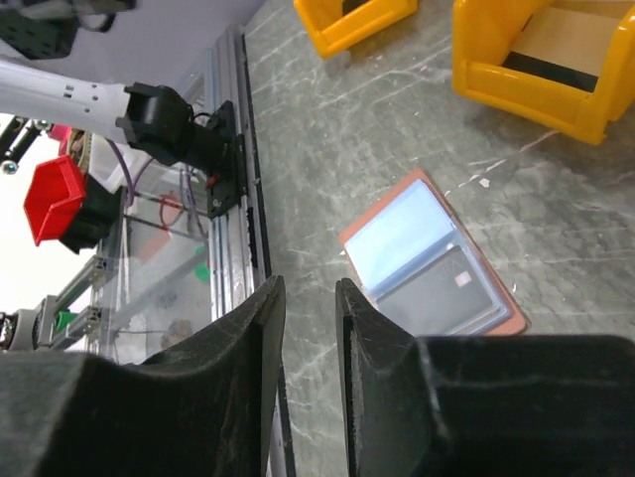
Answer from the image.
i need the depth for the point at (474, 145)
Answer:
Approx. 32.0 cm.
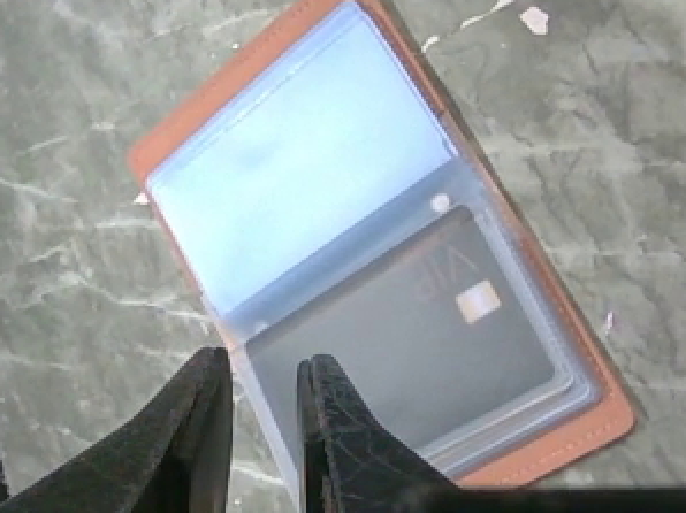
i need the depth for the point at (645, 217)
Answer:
Approx. 24.1 cm.
